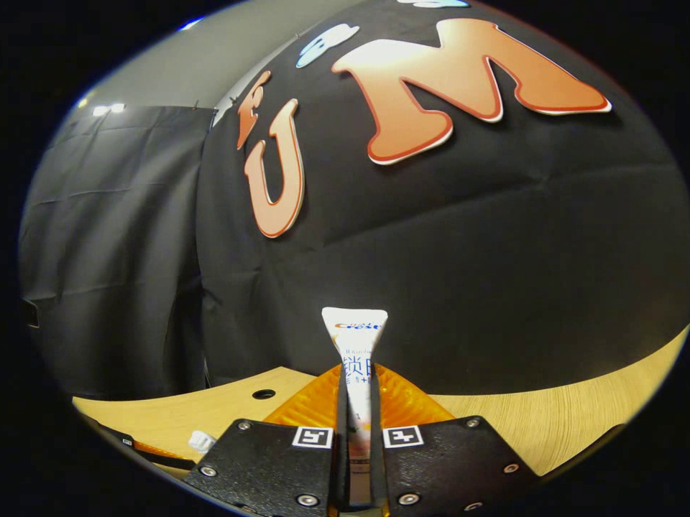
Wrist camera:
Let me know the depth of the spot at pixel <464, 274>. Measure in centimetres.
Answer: approximately 21.6 centimetres
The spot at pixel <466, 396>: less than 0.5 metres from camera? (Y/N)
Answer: Y
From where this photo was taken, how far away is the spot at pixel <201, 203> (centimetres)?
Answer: approximately 69.2 centimetres
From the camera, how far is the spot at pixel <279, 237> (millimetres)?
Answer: approximately 453 millimetres
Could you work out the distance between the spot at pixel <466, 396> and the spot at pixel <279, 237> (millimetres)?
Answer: approximately 453 millimetres
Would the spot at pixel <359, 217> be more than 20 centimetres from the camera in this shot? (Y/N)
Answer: Y
